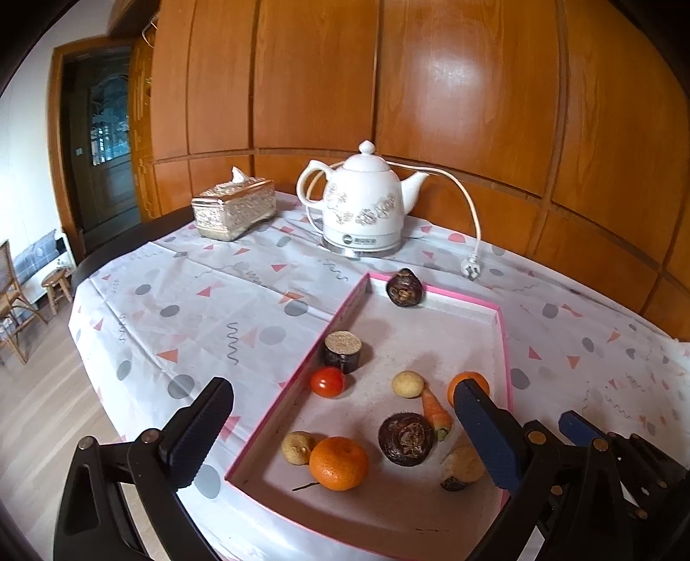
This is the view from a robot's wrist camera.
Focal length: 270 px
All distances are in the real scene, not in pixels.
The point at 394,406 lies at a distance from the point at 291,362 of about 0.112 metres.
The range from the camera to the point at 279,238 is 0.498 metres.
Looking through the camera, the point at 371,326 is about 0.305 metres away.
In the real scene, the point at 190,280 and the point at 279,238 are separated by 0.194 metres, point to point.
